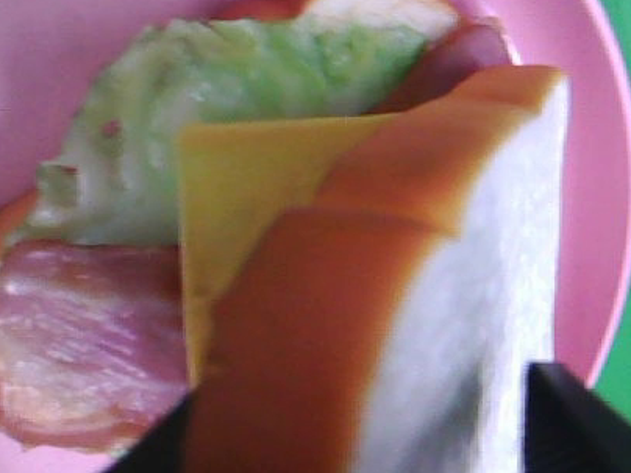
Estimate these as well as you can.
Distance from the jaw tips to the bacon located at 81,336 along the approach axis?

Ignoring sideways offset, the bacon located at 81,336 is ahead of the fingertips along the gripper's axis by 33 millimetres.

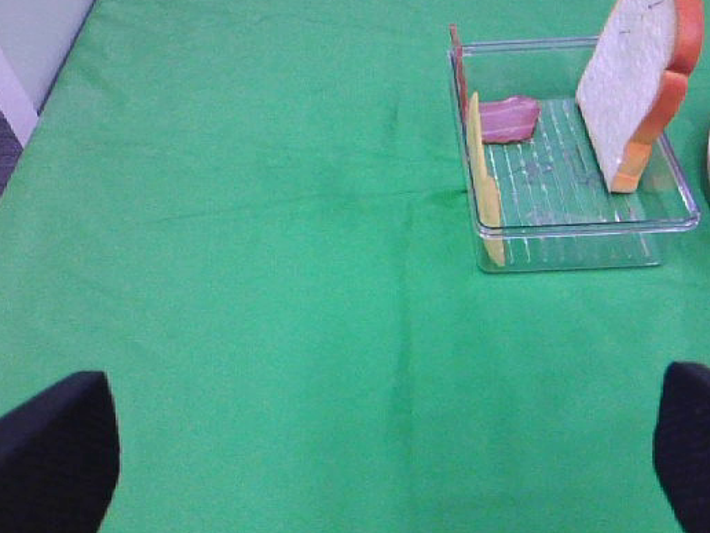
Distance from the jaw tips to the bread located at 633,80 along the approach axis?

Ignoring sideways offset, the bread located at 633,80 is ahead of the fingertips along the gripper's axis by 349 millimetres.

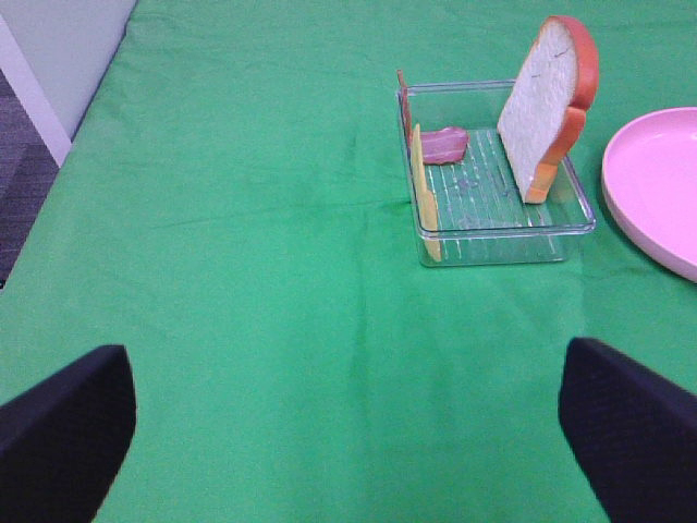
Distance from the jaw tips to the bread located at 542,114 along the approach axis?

Ignoring sideways offset, the bread located at 542,114 is ahead of the fingertips along the gripper's axis by 349 millimetres.

